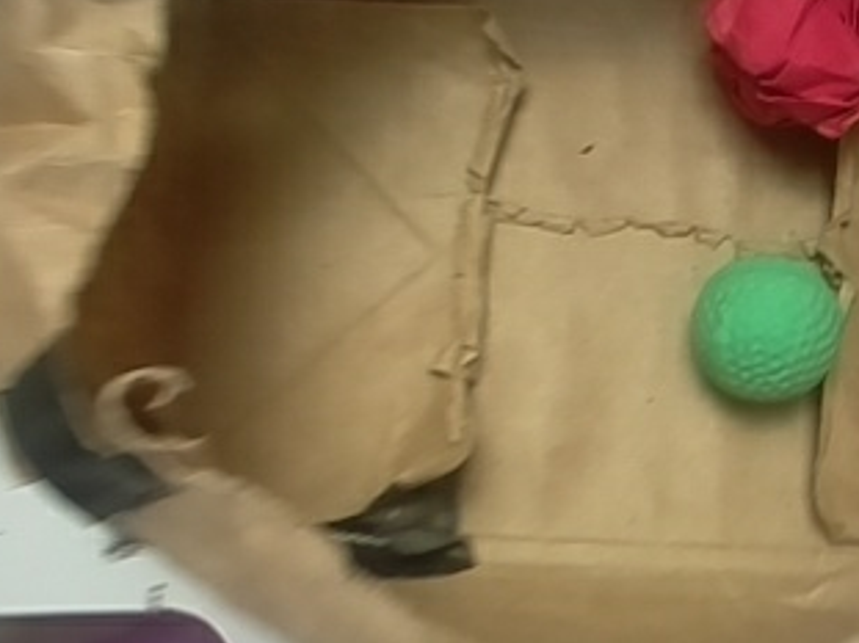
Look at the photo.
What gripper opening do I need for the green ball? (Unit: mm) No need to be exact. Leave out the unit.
39
